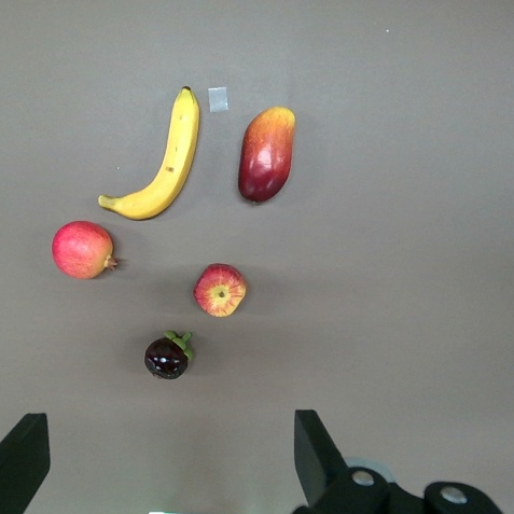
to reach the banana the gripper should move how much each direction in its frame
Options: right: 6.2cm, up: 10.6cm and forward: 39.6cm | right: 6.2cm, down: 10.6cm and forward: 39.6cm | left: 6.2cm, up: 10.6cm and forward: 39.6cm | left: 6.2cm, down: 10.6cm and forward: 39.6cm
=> left: 6.2cm, up: 10.6cm and forward: 39.6cm
